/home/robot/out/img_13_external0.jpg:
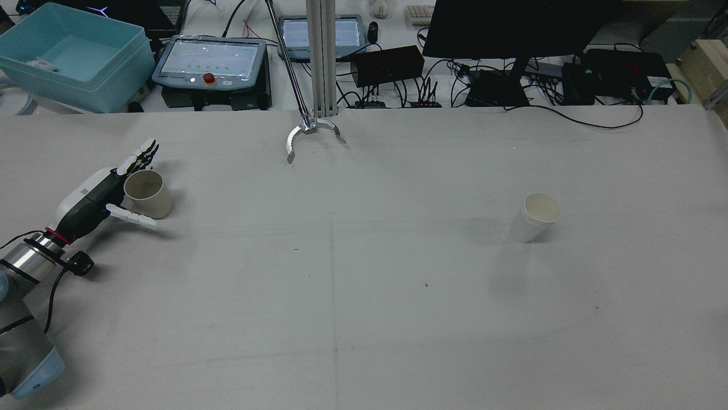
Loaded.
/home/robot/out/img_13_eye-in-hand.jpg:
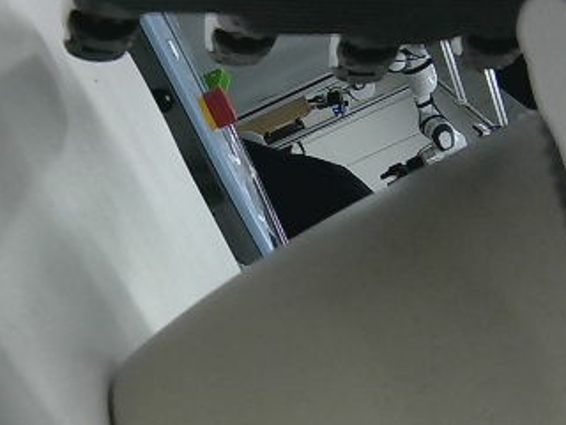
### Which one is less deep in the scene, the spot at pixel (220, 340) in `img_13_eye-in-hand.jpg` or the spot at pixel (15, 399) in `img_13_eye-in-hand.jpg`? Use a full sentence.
Comparing the spot at pixel (220, 340) in `img_13_eye-in-hand.jpg` with the spot at pixel (15, 399) in `img_13_eye-in-hand.jpg`, the nearer to the camera is the spot at pixel (15, 399) in `img_13_eye-in-hand.jpg`.

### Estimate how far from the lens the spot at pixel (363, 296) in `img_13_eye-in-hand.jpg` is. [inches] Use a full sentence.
The estimated depth of the spot at pixel (363, 296) in `img_13_eye-in-hand.jpg` from the camera is 5.2 in.

